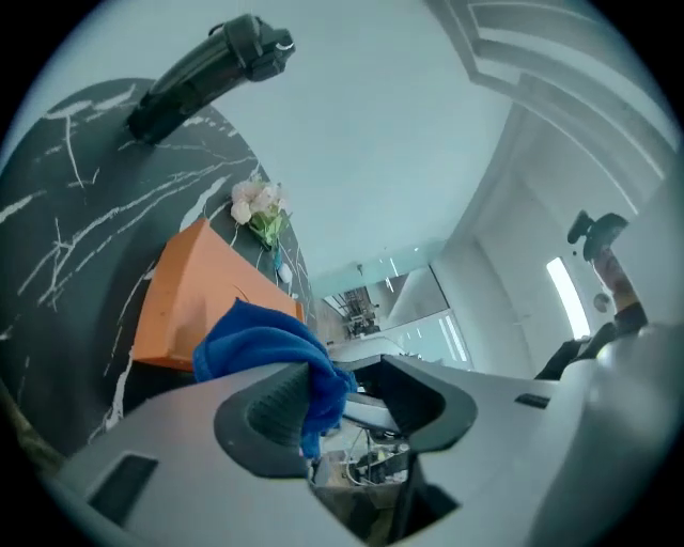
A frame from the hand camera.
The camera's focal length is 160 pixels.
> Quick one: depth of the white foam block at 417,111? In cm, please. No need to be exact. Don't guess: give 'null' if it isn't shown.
null
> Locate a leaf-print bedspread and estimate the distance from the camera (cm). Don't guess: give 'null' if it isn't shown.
null
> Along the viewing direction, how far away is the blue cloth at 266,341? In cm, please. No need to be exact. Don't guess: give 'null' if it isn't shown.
The camera is 9 centimetres from the blue cloth at 266,341.
